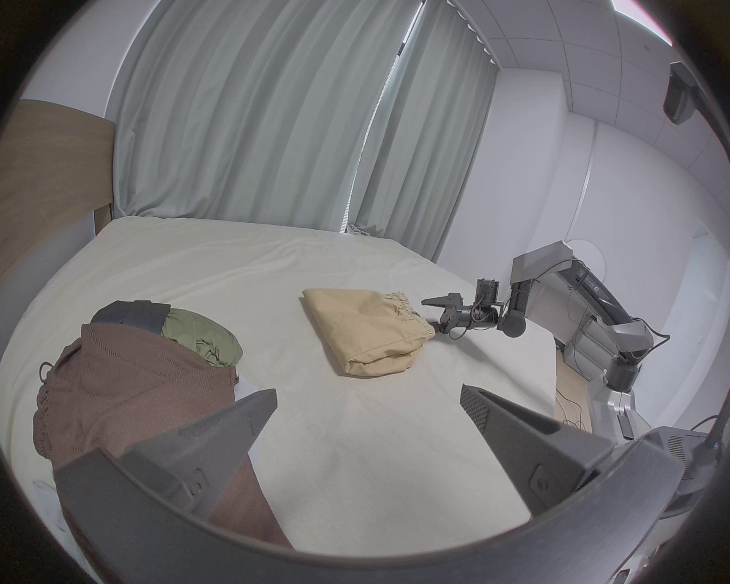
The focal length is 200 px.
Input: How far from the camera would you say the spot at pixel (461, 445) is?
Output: 9.5 inches
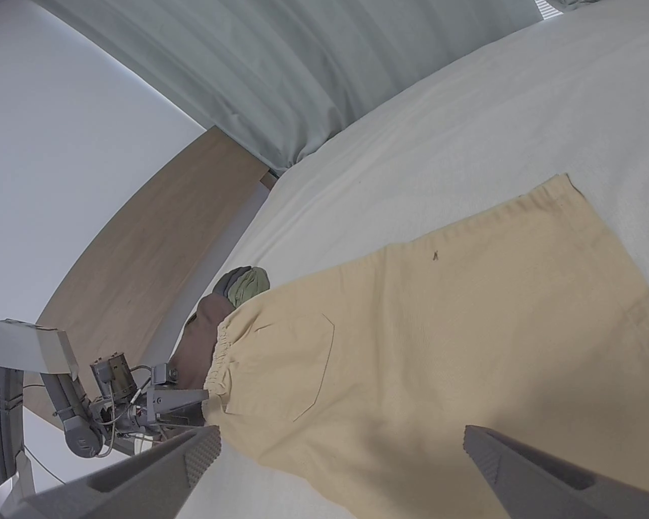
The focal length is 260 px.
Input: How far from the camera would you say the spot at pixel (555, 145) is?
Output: 8.5 inches
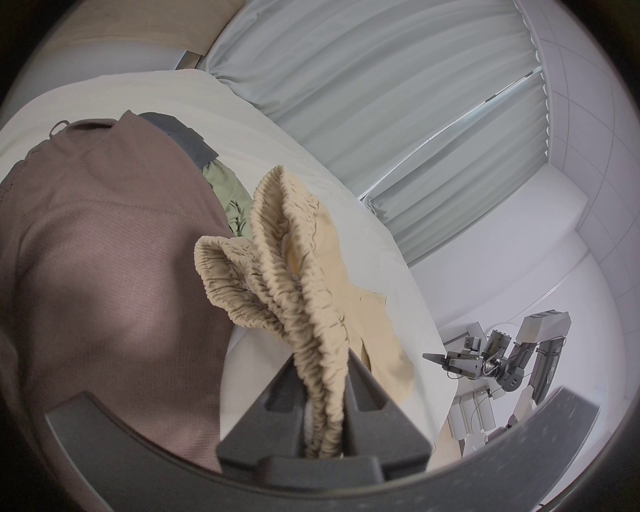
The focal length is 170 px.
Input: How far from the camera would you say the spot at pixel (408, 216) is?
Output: 62.8 inches
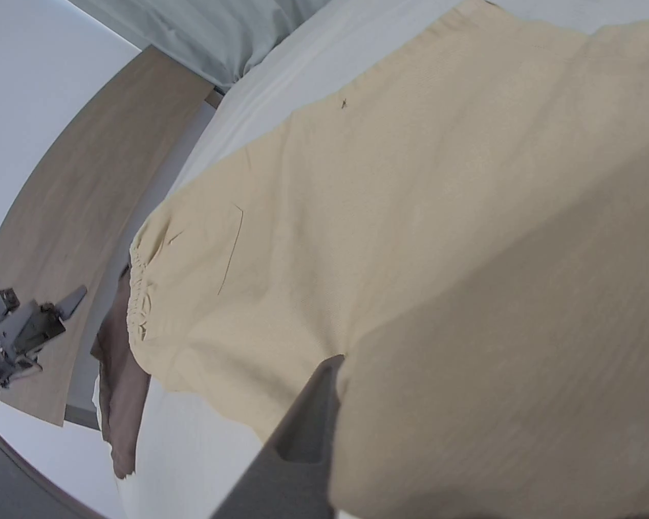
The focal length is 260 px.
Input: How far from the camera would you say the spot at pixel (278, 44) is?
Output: 34.5 inches
